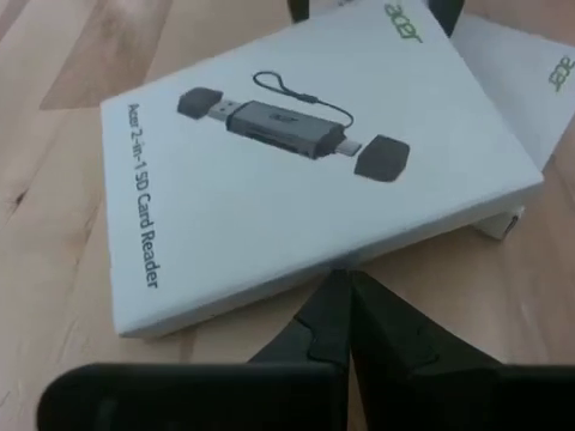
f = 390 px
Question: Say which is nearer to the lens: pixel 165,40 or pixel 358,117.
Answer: Pixel 358,117

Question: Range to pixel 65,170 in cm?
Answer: 15.9 cm

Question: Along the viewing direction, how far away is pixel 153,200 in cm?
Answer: 11.6 cm

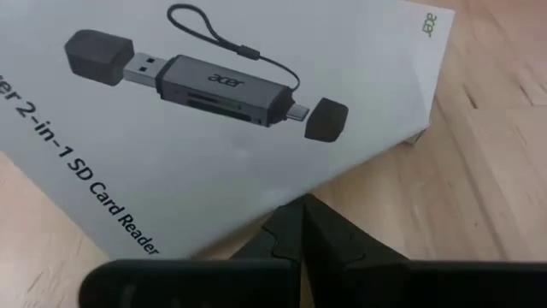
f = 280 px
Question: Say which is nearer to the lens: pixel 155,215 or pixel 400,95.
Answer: Pixel 155,215

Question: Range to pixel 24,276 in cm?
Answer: 11.0 cm

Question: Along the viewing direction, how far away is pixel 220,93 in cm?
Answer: 8.6 cm

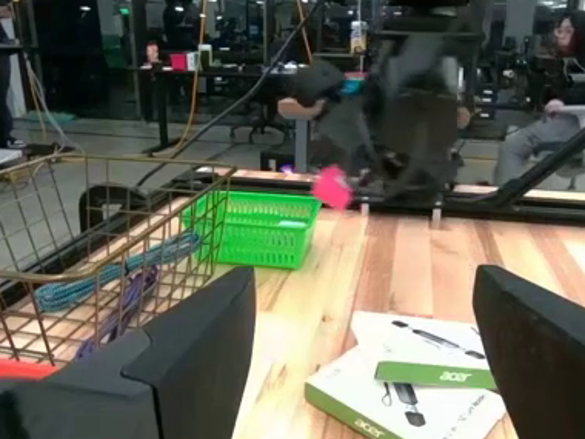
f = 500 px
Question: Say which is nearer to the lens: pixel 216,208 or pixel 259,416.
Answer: Pixel 259,416

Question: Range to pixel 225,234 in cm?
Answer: 57.0 cm

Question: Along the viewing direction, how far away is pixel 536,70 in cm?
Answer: 186.6 cm

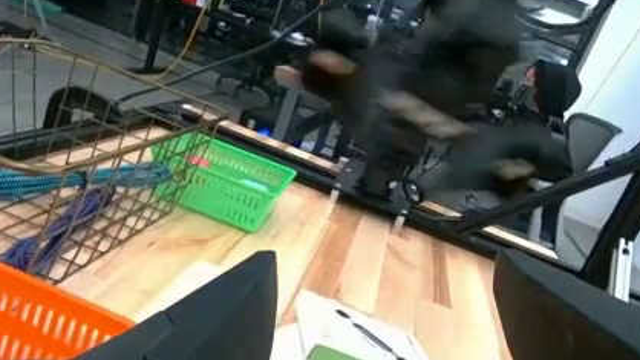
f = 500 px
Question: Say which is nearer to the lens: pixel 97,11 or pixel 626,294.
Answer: Pixel 626,294

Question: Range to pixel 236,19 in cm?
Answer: 391.5 cm

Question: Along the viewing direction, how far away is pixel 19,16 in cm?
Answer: 386.9 cm

